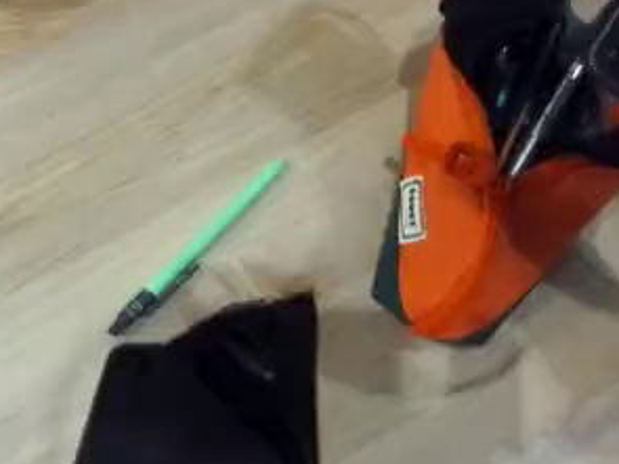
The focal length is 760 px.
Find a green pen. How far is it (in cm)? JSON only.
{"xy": [181, 269], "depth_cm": 45.6}
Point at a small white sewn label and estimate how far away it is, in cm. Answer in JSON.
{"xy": [414, 185], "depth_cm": 43.3}
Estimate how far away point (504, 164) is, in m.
0.41
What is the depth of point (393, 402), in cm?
46.1
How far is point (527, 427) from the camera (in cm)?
46.6
